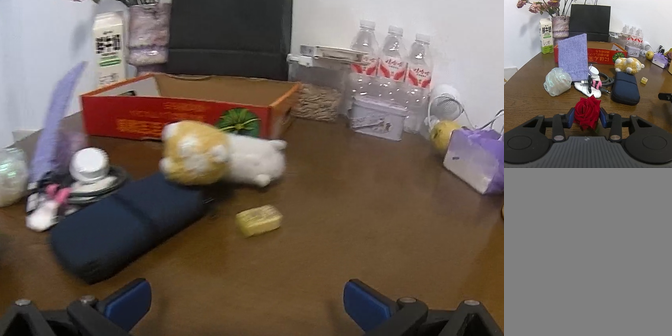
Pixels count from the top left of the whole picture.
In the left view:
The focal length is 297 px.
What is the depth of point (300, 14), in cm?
53.6
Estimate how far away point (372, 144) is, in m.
0.46
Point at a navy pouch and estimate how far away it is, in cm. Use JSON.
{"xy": [127, 227], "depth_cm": 20.5}
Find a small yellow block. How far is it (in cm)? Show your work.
Pixel: (260, 219)
Edges: (237, 227), (282, 214)
Apparent size = √((282 − 237)² + (227 − 214)²) = 47 px
Real size ≈ 3.9 cm
Depth = focal length × real size ÷ apparent size = 297 × 3.9 ÷ 47 = 24.6 cm
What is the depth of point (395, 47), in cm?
50.1
